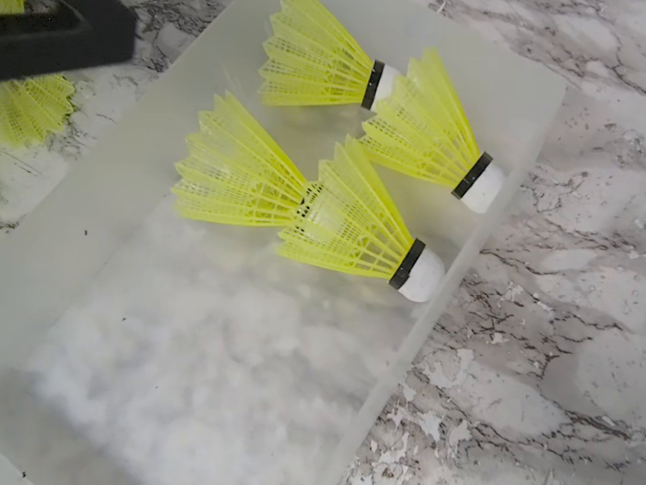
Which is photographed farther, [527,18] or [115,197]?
[527,18]

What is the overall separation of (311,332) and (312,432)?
0.046m

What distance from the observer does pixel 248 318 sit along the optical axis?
0.840ft

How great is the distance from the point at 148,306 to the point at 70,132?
0.120m

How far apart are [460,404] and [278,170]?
138mm

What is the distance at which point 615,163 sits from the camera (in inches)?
10.07

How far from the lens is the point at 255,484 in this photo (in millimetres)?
225

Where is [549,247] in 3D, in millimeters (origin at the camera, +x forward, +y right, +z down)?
(244, 124, 3)

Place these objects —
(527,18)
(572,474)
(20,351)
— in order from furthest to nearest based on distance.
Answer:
(527,18) > (20,351) > (572,474)

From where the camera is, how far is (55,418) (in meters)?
0.253

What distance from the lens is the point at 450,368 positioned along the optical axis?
0.230 metres

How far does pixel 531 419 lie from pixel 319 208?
5.42 inches

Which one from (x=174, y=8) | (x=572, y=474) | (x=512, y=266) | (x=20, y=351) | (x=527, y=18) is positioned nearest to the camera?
(x=572, y=474)

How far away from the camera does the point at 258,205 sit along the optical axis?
0.776 feet

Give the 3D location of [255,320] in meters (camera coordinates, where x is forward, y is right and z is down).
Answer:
(0.255, -0.033, 0.039)

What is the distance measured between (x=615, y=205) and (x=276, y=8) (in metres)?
0.215

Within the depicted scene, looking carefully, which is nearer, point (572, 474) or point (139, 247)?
point (572, 474)

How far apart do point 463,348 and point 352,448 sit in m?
0.071

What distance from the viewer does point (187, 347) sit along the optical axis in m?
0.256

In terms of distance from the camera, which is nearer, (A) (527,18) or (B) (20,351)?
(B) (20,351)

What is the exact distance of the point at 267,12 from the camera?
0.277 meters

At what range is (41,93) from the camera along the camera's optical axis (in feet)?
1.052

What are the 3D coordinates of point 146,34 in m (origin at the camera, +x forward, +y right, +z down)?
(0.341, -0.110, -0.124)
